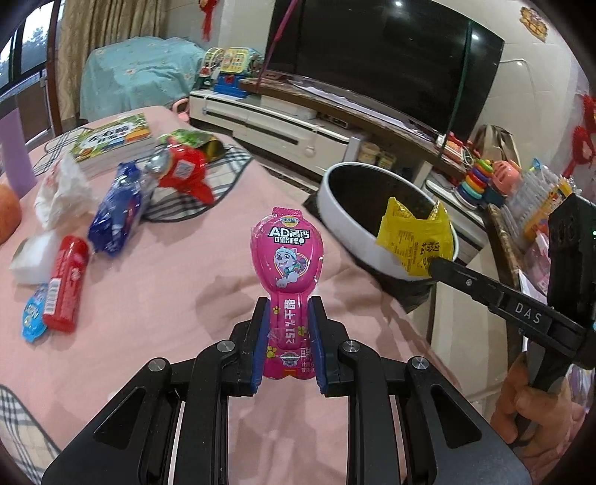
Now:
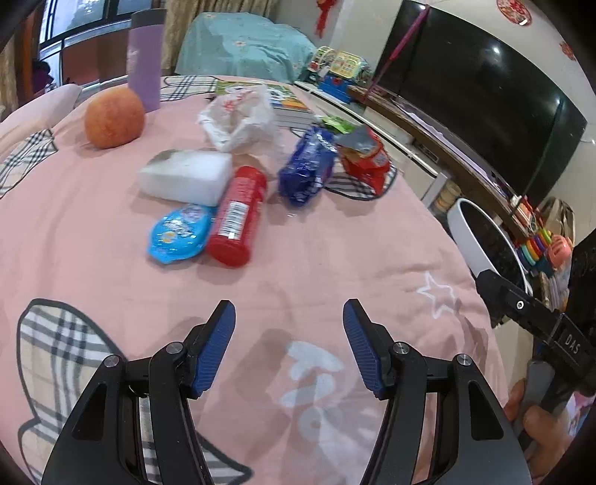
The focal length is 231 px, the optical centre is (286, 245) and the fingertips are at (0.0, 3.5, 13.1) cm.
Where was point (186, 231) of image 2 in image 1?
[35, 312]
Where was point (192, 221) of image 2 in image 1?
[39, 302]
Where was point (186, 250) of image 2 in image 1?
[39, 328]
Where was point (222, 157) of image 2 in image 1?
[48, 237]
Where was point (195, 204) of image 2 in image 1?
[42, 284]
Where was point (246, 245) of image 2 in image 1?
[63, 316]
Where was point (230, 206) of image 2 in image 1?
[50, 283]
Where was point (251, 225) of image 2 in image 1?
[64, 296]
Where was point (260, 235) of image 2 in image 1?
[84, 298]
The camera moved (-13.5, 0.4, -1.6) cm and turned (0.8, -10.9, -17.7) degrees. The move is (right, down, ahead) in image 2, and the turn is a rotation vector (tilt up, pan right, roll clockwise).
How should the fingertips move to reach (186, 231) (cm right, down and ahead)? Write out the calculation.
In image 1: (35, 312)
Lens distortion: too large to triangulate
Estimated depth ≈ 15.7 cm
Right of the camera ≈ -7.3 cm
Down from the camera ≈ -1.1 cm
From the fingertips = (right, down, depth) − fingertips = (-7.3, -1.1, 15.7) − (0.0, 3.5, 13.1) = (-7.3, -4.6, 2.6) cm
Between the fingers? no
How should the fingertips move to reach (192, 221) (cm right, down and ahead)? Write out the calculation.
In image 1: (39, 302)
Lens distortion: too large to triangulate
Estimated depth ≈ 16.4 cm
Right of the camera ≈ -7.1 cm
Down from the camera ≈ -1.8 cm
From the fingertips = (right, down, depth) − fingertips = (-7.1, -1.8, 16.4) − (0.0, 3.5, 13.1) = (-7.1, -5.3, 3.3) cm
Between the fingers? no
